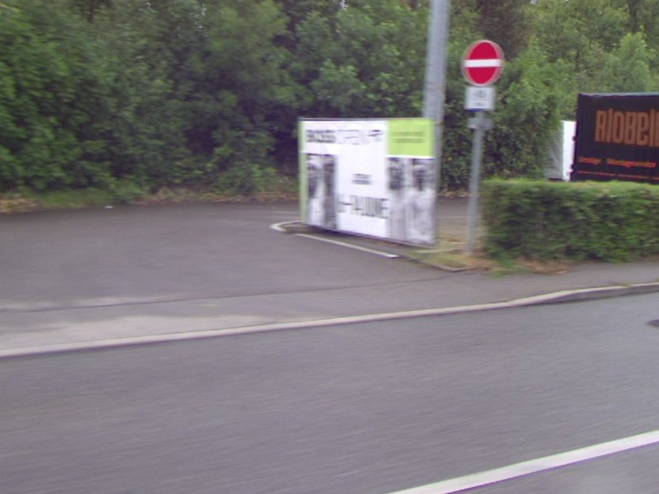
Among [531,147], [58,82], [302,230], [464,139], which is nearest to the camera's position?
[302,230]

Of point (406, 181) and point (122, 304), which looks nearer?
point (122, 304)

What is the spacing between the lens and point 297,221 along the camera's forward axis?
13.7m

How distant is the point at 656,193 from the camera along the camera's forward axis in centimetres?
1237

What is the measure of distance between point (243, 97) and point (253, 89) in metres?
1.08

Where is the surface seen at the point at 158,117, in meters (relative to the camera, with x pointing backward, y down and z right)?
(-20.93, -3.42, -4.72)

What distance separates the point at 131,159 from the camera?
20494mm

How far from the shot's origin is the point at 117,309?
23.7 feet

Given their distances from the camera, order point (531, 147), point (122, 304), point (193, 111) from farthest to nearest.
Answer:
point (531, 147) → point (193, 111) → point (122, 304)

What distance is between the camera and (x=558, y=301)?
29.0 feet

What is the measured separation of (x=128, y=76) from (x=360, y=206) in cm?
1050

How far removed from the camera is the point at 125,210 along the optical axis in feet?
54.3

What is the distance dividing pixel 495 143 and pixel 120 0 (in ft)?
45.7

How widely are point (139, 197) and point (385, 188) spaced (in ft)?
33.2

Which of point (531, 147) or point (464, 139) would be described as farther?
point (531, 147)

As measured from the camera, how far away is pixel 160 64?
22.5 meters

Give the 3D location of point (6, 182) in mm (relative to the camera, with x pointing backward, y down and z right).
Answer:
(-17693, -1431, -7502)

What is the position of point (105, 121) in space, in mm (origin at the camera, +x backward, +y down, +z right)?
(-19310, -3049, -5689)

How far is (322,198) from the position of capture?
13.1 meters

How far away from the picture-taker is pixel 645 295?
923 cm

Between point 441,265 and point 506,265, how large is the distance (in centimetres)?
86

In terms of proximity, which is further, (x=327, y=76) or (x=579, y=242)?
(x=327, y=76)

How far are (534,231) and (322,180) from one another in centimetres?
366
